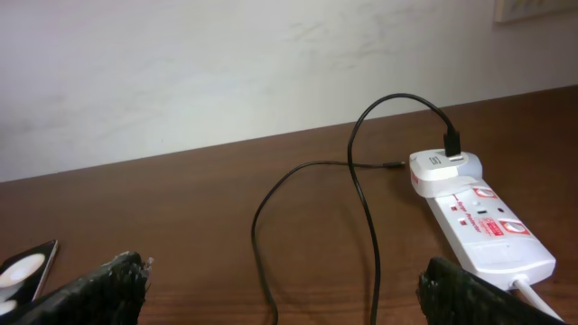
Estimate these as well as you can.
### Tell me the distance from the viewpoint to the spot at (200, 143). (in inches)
25.9 inches

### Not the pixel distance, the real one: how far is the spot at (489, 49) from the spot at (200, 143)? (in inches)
23.6 inches

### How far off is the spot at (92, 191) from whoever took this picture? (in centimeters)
58.9 centimeters

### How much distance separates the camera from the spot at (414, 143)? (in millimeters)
485 millimeters

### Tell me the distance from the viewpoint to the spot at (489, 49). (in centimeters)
52.5 centimeters

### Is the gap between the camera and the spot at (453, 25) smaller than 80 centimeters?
yes

